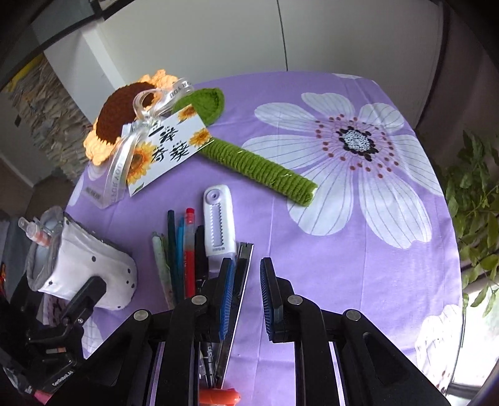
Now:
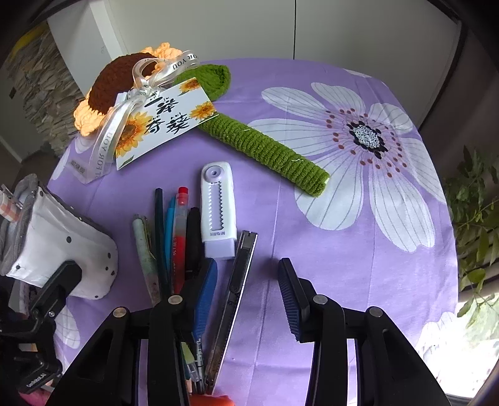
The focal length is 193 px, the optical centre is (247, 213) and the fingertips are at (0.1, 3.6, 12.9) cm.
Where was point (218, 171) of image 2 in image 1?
[217, 193]
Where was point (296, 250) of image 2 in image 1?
[289, 257]
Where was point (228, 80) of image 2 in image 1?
[222, 102]
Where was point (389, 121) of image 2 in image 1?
[379, 121]
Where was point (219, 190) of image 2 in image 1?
[219, 210]
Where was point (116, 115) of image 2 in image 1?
[124, 146]
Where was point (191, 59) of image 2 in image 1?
[186, 87]
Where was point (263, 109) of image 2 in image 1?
[255, 127]
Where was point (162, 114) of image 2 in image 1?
[165, 143]
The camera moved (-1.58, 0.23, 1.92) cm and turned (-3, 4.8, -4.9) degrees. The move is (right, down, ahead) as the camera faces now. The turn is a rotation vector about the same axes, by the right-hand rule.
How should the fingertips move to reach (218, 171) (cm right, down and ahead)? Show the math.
In image 1: (217, 193)
Lens distortion: small
With the camera's turn undone = (217, 193) rotated by (3, -4.8, 4.9) degrees = (202, 179)
Parallax in x = 202 - 218 = -16 px
Pixels from centre = 202 - 247 = -45 px
Depth = (focal length * move right - pixels from centre * move ahead) / parallax = (193 * (-1.58) - (-45) * 1.92) / (-16) = (-304.94 - (-86.4)) / (-16) = -218.54 / (-16) = 13.7 cm
Right of the camera = (x - centre x) * depth / focal length = (218 - 247) * 13.7 / 193 = -2.1 cm
Down from the camera = (y - centre y) * depth / focal length = (171 - 213) * 13.7 / 193 = -3.0 cm
Offset = (right, down, depth) - fingertips = (-2.1, -3.0, 13.7) - (0.1, 3.6, 12.9) = (-2.2, -6.6, 0.8) cm
Between the fingers? no
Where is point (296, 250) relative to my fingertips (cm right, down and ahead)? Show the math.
In image 1: (289, 257)
Lens distortion: small
With the camera's turn undone = (289, 257) rotated by (3, -4.8, 4.9) degrees = (269, 249)
Parallax in x = 269 - 296 = -27 px
Pixels from centre = 269 - 247 = 22 px
Depth = (focal length * move right - pixels from centre * move ahead) / parallax = (193 * (-1.58) - 22 * 1.92) / (-27) = (-304.94 - 42.24) / (-27) = -347.18 / (-27) = 12.9 cm
Right of the camera = (x - centre x) * depth / focal length = (296 - 247) * 12.9 / 193 = 3.3 cm
Down from the camera = (y - centre y) * depth / focal length = (250 - 213) * 12.9 / 193 = 2.5 cm
Offset = (right, down, depth) - fingertips = (3.3, 2.5, 12.9) - (0.1, 3.6, 12.9) = (3.2, -1.1, 0.0) cm
Between the fingers? maybe
